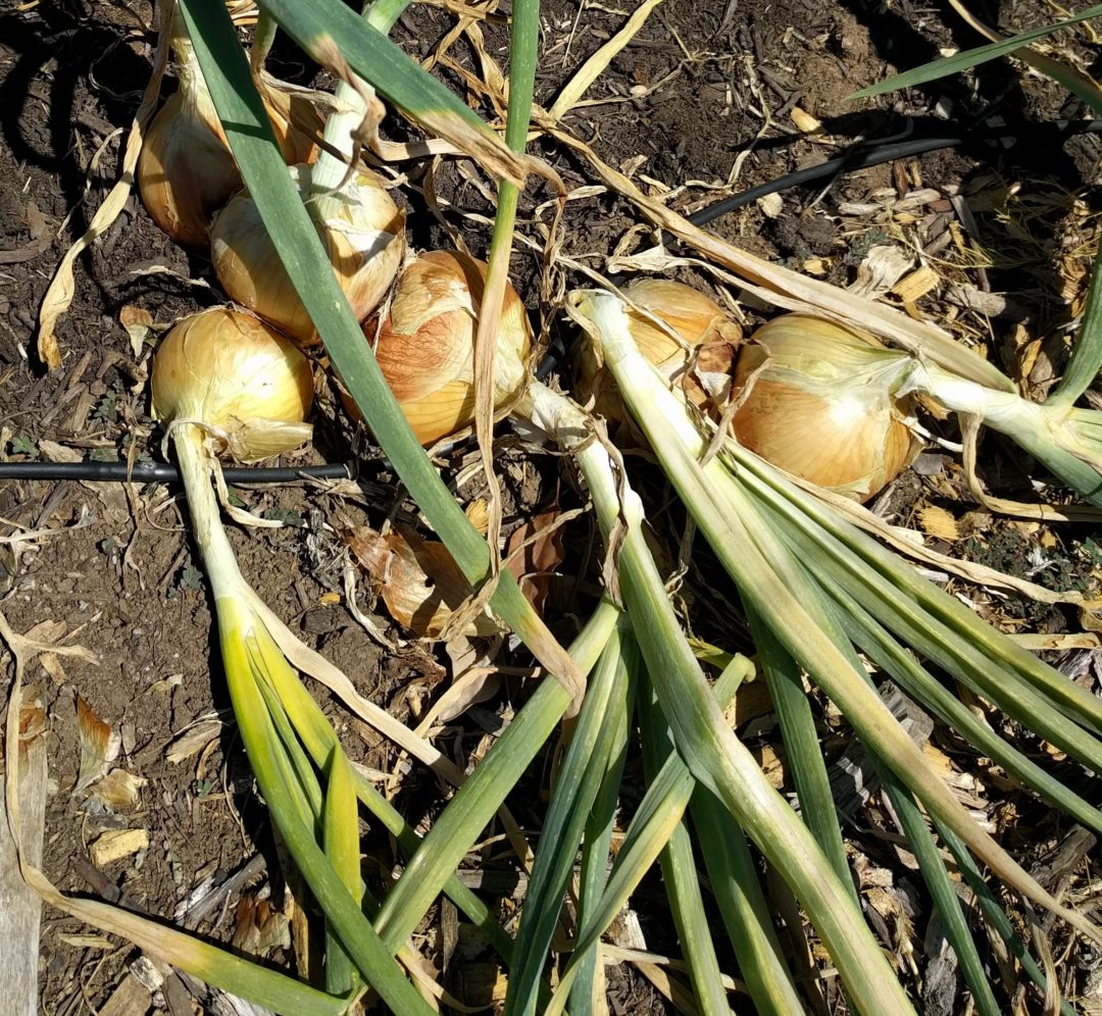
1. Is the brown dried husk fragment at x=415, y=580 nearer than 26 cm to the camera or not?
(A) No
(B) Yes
(A) No
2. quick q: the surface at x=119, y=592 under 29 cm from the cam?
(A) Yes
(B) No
(B) No
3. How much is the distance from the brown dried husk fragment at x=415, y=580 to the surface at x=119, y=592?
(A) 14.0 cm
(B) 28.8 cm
(A) 14.0 cm
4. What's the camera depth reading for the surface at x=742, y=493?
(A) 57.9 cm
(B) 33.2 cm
(A) 57.9 cm
